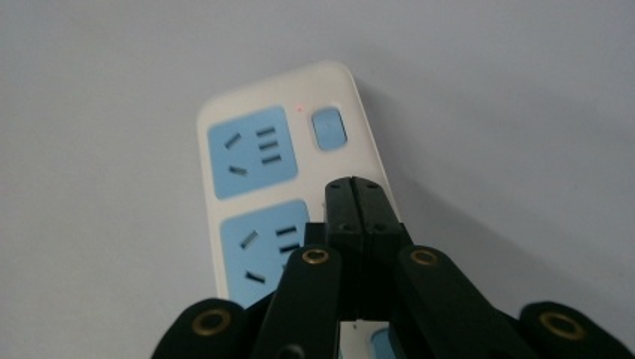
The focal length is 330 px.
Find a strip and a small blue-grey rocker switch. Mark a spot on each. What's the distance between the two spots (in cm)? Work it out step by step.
Strip: at (285, 186), depth: about 12.3 cm
Small blue-grey rocker switch: at (330, 129), depth: about 12.7 cm
Difference in the image plane: about 2.8 cm
Depth difference = 12.7 - 12.3 = 0.4 cm
Total distance = sqrt(difference in the image plane^2 + depth difference^2) = sqrt(2.8^2 + 0.4^2) = 2.8 cm
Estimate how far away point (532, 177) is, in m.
0.14
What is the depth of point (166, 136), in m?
0.17
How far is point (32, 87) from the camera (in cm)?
20.4
